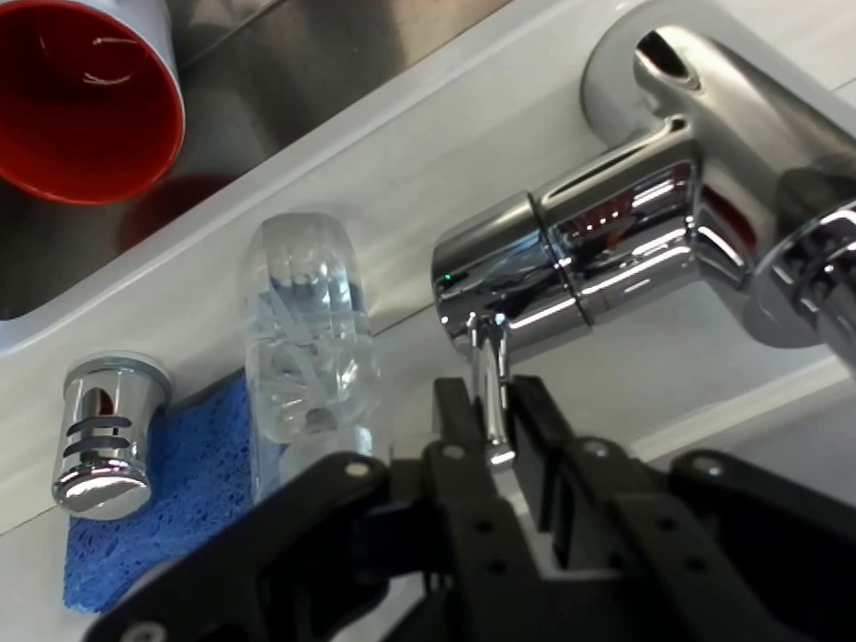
The blue sponge appears at a camera distance of 27.1 cm.
The chrome cap appears at a camera distance of 26.5 cm.
The thin lever appears at a camera distance of 17.2 cm.
The chrome cap has a width of 3.5 cm.
